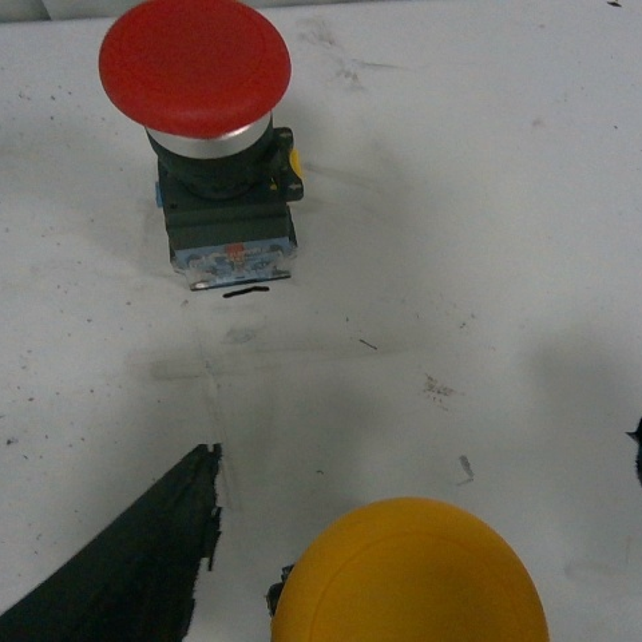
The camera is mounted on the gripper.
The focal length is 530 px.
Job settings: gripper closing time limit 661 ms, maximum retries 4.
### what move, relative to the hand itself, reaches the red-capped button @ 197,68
left 0.042 m, then up 0.061 m, then forward 0.046 m

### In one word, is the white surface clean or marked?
Marked

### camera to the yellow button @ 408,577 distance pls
roughly 0.072 m

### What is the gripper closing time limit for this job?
661 ms

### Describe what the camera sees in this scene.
A scuffed white surface holds a push button with a red mushroom-shaped cap and a dark body, near the top left. A rounded yellow cap is partly in view at the bottom edge. A dark, pointed shape with a ragged edge reaches in from the lower left.

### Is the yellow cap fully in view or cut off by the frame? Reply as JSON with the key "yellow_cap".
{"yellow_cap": "cut off"}

